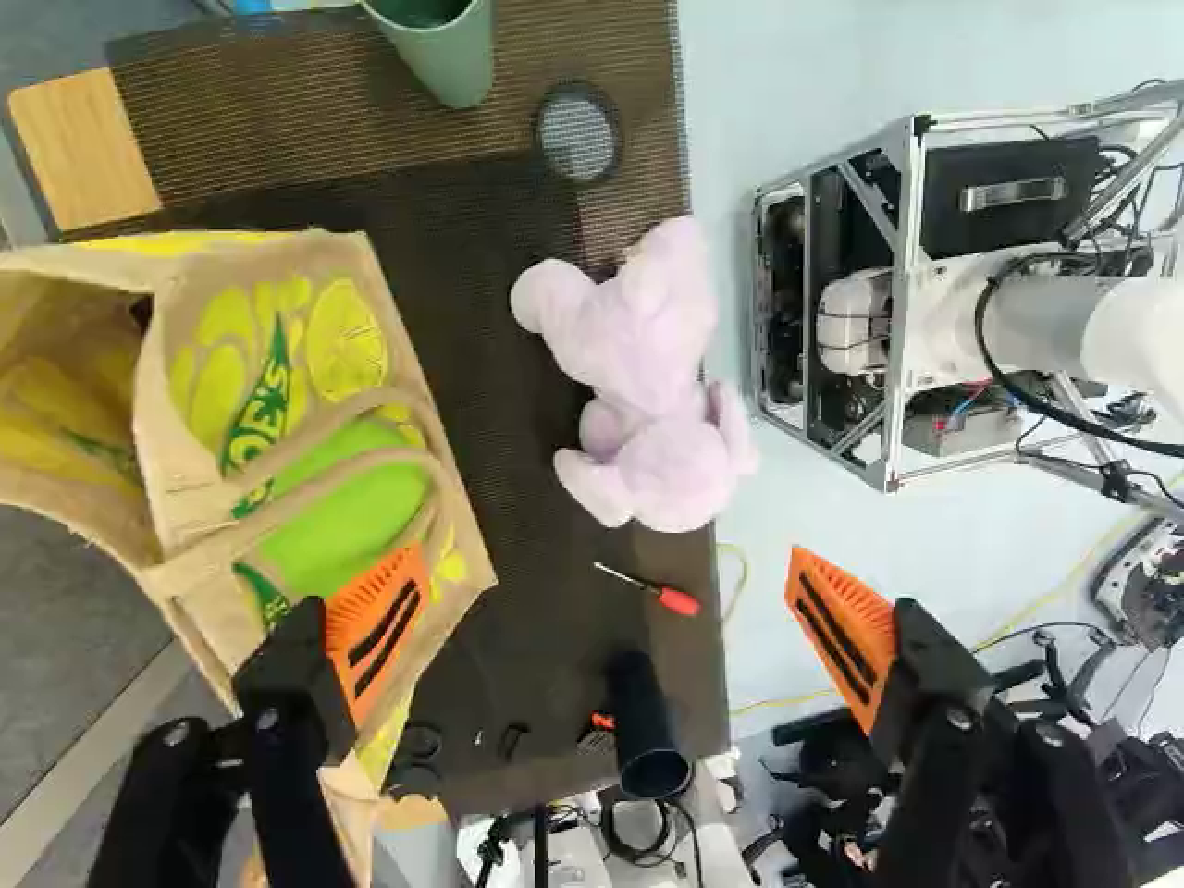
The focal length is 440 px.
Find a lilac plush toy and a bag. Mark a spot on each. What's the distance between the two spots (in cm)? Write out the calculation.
Lilac plush toy: pixel (663, 457), depth: about 39.0 cm
Bag: pixel (272, 415), depth: about 30.6 cm
Gap in the image plane: about 28.3 cm
Depth gap = 39.0 - 30.6 = 8.4 cm
Distance = sqrt(gap in the image plane^2 + depth gap^2) = sqrt(28.3^2 + 8.4^2) = 29.5 cm
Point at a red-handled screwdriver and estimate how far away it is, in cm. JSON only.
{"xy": [672, 600], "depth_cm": 63.8}
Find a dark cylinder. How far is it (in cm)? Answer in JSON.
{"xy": [655, 772], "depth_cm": 56.5}
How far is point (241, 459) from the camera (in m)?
0.263
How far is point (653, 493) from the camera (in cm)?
39.2
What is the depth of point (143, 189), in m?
0.390
